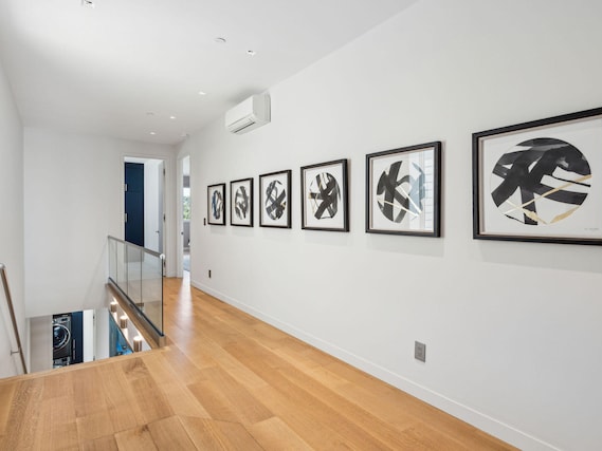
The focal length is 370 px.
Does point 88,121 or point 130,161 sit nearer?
point 88,121

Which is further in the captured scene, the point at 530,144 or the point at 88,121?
the point at 88,121

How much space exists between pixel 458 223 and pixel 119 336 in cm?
515

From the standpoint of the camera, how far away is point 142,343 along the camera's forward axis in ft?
13.5

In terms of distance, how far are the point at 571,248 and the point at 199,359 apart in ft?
9.17

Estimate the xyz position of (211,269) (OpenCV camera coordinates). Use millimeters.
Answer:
(-1417, 699, 5785)

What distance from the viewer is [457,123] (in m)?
2.35

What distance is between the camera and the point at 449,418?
7.68 feet

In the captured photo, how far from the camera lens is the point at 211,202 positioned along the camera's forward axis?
19.1 ft

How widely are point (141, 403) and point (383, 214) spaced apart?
2145 mm

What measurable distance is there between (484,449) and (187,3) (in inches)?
131

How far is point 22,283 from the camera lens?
19.1ft

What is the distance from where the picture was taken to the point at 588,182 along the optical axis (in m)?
1.78

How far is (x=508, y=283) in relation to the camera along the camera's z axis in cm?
211

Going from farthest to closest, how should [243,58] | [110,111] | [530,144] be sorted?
[110,111] → [243,58] → [530,144]

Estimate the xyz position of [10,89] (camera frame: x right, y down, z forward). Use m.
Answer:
(-3.42, -1.60, 4.23)

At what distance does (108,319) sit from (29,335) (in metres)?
1.63

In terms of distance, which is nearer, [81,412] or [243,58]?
[81,412]

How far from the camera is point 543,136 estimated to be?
1.93 metres

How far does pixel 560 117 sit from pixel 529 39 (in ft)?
1.58

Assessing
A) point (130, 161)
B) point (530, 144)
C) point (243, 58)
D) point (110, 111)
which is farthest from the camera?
point (130, 161)

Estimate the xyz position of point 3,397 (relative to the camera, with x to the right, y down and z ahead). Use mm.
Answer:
(-2045, 1186, 2478)

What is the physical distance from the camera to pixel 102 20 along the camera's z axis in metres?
2.77
